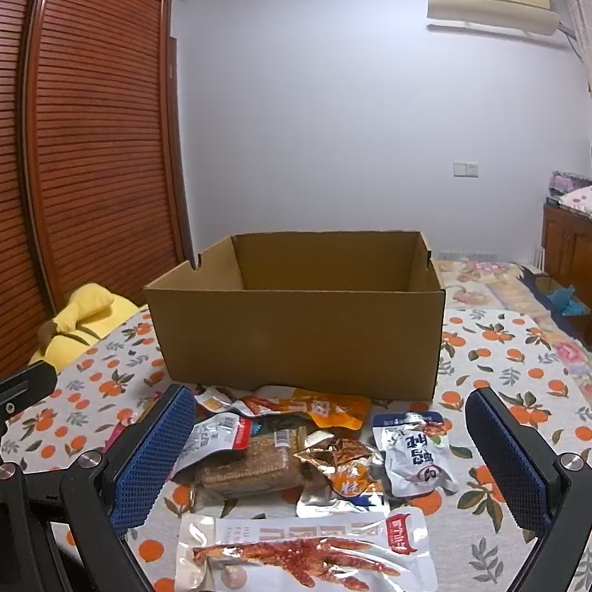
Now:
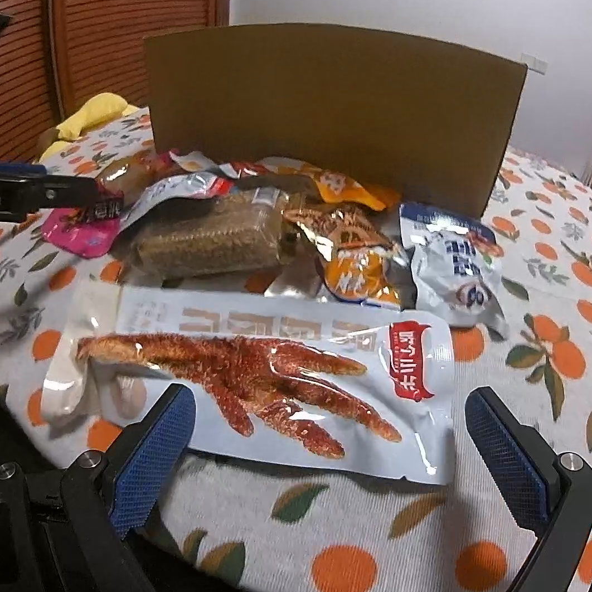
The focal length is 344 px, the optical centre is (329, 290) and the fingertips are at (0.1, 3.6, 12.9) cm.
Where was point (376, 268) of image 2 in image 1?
[363, 474]
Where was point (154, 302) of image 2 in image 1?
[239, 527]
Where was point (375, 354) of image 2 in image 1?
[379, 535]
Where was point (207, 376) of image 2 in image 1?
[283, 561]
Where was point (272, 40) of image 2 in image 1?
[254, 303]
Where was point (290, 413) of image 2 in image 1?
[334, 573]
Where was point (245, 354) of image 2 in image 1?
[304, 547]
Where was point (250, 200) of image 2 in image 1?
[273, 444]
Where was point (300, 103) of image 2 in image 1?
[283, 347]
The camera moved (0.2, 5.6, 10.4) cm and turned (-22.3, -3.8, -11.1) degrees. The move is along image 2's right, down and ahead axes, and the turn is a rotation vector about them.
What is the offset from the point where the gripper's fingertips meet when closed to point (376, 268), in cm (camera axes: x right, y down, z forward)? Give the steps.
In image 1: (363, 474)
Lens distortion: too large to triangulate
Depth ≈ 16.6 cm
Right of the camera = (x - centre x) × depth / focal length = (376 - 329) × 16.6 / 344 = 2.3 cm
Down from the camera = (y - centre y) × depth / focal length = (268 - 290) × 16.6 / 344 = -1.1 cm
Offset = (right, down, depth) - fingertips = (2.3, -1.1, 16.6) - (0.1, 3.6, 12.9) = (2.2, -4.7, 3.7) cm
Would the fingertips close on that exact spot? no
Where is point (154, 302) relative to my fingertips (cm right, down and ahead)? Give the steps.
In image 1: (239, 527)
Lens distortion: too large to triangulate
Depth ≈ 14.0 cm
Right of the camera ≈ -7.9 cm
Down from the camera ≈ 0.5 cm
Offset = (right, down, depth) - fingertips = (-7.9, 0.5, 14.0) - (0.1, 3.6, 12.9) = (-8.0, -3.1, 1.1) cm
Would the fingertips close on that exact spot? no
